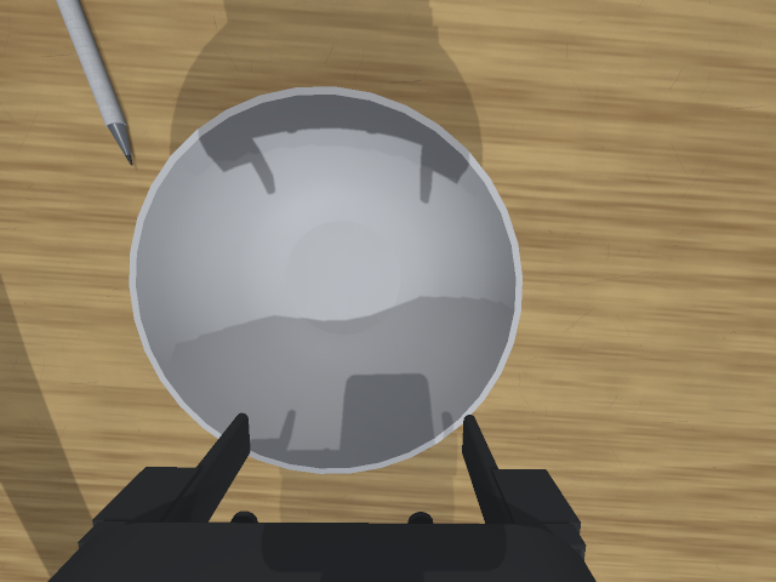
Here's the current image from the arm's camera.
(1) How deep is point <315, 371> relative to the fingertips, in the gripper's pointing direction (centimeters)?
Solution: around 9.6cm
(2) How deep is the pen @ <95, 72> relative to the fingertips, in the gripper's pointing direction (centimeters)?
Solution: around 10.2cm
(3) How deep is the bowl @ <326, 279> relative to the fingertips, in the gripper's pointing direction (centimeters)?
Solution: around 10.7cm
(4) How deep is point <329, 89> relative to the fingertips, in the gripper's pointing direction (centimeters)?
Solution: around 4.5cm
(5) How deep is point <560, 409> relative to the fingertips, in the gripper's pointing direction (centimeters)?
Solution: around 11.0cm
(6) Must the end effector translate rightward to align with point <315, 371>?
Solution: no
